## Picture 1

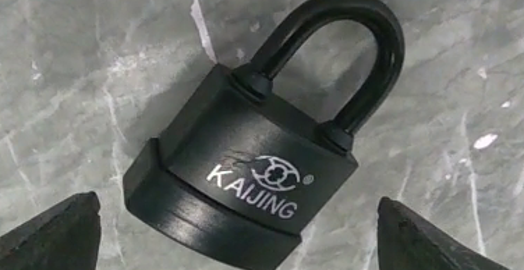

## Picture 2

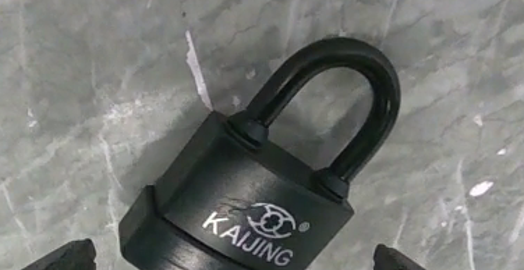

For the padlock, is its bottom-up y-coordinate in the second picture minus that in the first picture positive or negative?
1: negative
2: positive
1

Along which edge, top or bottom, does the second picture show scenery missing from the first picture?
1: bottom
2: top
2

